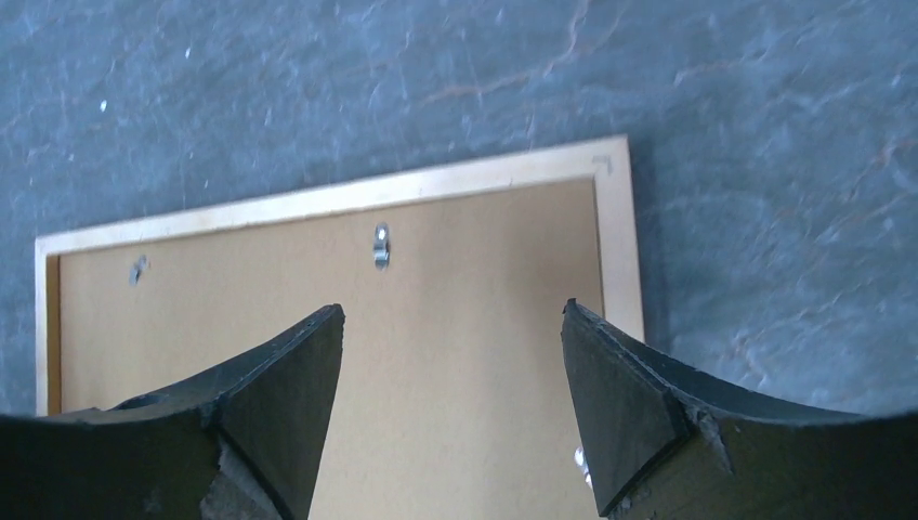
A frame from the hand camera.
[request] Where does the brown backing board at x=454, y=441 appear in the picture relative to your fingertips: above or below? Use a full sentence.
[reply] The brown backing board at x=454, y=441 appears below the fingertips in the picture.
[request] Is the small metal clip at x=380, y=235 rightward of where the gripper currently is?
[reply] No.
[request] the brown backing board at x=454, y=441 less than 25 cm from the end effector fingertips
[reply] Yes.
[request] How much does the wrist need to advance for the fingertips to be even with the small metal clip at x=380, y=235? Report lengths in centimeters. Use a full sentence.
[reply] The axial distance from the jaws to the small metal clip at x=380, y=235 is 9.4 cm.
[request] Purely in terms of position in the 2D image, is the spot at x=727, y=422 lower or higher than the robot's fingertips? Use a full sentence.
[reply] In the 2D image, the spot at x=727, y=422 appears lower than the robot's fingertips.
